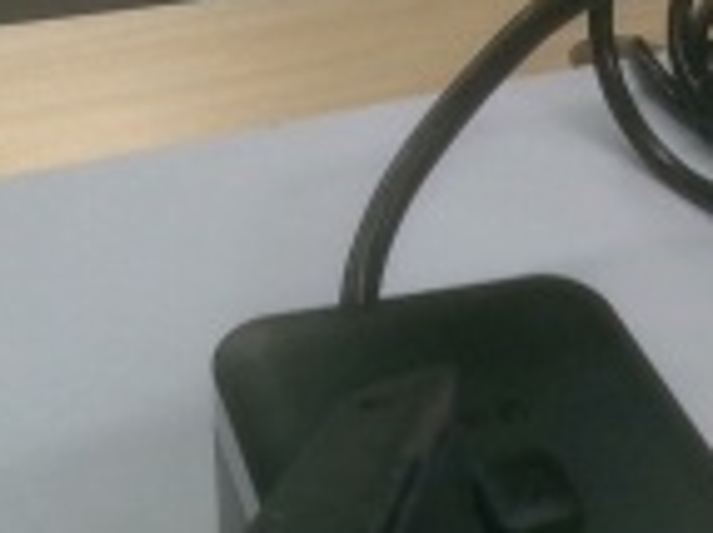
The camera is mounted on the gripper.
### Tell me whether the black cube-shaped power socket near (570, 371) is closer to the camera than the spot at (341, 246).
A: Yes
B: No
A

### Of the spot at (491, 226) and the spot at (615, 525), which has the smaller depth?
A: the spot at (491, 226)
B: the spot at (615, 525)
B

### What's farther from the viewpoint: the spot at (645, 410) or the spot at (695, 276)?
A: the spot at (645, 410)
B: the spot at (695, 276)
B

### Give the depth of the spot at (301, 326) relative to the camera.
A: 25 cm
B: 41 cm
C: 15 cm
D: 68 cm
C

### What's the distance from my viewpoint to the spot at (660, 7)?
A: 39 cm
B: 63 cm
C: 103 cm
A

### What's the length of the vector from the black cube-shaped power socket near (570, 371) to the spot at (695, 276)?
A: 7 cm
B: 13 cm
B

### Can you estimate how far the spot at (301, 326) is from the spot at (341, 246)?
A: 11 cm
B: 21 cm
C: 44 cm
A

